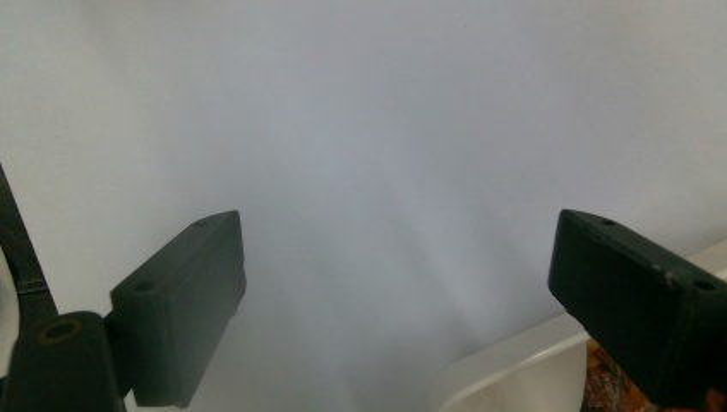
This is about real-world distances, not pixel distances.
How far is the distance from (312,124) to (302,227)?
0.191ft

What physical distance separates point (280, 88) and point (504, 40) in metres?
0.130

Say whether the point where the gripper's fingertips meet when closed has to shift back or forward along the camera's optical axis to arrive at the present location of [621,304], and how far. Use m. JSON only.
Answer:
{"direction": "back", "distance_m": 0.037}

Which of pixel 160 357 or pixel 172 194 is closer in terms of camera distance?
pixel 160 357

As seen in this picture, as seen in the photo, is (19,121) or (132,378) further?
(19,121)

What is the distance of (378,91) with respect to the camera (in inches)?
8.26

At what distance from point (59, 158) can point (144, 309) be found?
0.705 feet

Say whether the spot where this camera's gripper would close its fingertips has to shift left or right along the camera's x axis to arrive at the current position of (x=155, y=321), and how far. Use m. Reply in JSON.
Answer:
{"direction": "left", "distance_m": 0.044}

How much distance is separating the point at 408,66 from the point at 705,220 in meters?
0.180

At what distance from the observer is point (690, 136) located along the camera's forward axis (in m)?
0.201

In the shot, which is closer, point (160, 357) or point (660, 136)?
point (160, 357)

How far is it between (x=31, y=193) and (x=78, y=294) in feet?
0.217

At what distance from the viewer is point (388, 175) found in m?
0.207

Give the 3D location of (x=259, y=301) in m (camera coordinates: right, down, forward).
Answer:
(-0.057, 0.053, 0.206)

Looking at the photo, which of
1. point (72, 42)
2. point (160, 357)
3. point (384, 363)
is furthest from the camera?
point (72, 42)

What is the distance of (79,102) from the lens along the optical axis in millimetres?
218

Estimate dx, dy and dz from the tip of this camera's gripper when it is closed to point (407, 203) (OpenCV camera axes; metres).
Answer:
(0.016, -0.008, 0.093)

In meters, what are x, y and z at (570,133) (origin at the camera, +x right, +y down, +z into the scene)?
(0.114, -0.040, 0.204)

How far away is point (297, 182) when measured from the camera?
0.686ft

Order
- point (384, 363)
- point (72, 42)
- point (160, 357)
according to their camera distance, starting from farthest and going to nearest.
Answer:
point (72, 42), point (384, 363), point (160, 357)

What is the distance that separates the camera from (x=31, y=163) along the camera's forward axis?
21.8cm

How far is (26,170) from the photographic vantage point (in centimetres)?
21.8

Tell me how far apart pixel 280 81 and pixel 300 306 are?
127 millimetres

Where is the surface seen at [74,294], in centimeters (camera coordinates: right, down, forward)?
(-16.5, 5.1, 21.2)

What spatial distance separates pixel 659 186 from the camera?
200 millimetres

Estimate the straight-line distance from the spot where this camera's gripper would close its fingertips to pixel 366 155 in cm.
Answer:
10.2

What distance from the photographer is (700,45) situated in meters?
0.204
